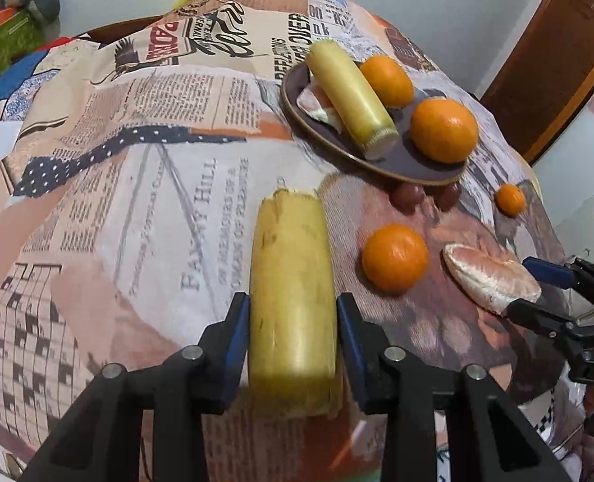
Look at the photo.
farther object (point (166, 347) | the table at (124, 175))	The table at (124, 175)
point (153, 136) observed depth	16.1 centimetres
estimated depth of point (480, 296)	15.3 centimetres
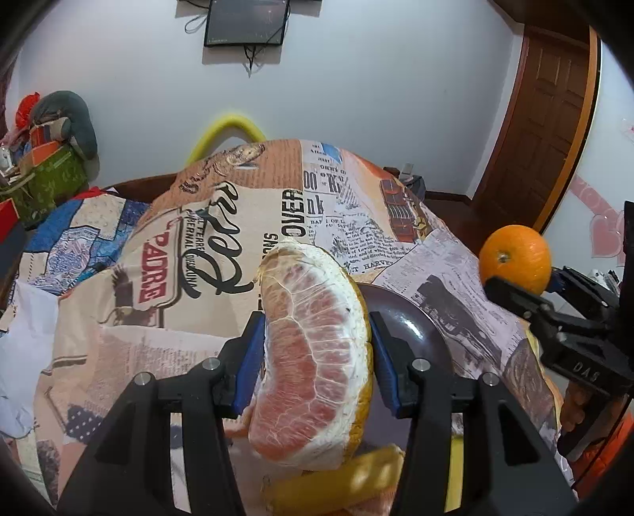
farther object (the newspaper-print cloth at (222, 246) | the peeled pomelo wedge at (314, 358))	The newspaper-print cloth
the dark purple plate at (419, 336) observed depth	24.6 centimetres
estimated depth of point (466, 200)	206.6 centimetres
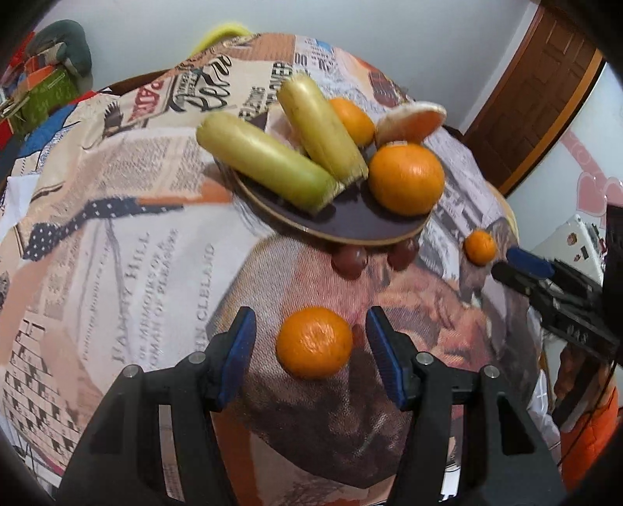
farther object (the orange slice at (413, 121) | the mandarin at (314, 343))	The orange slice
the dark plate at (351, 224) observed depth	18.1 centimetres
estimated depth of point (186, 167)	17.5 centimetres
